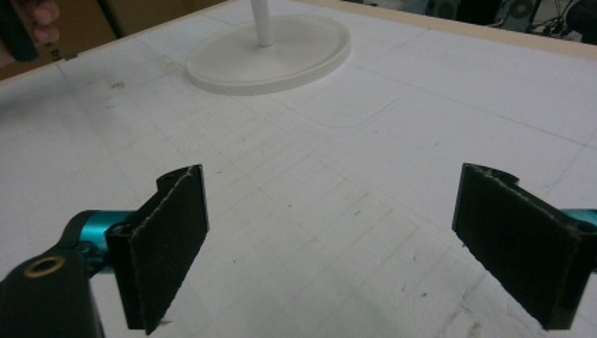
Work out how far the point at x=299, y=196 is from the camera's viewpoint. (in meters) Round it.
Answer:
0.20 m
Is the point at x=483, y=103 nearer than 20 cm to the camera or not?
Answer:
No
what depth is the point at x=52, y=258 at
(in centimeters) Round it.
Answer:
6 cm
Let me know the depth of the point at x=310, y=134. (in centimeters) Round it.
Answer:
25 cm
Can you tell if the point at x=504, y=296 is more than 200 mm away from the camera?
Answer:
No
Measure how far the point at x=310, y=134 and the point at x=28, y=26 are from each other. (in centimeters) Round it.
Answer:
36 cm
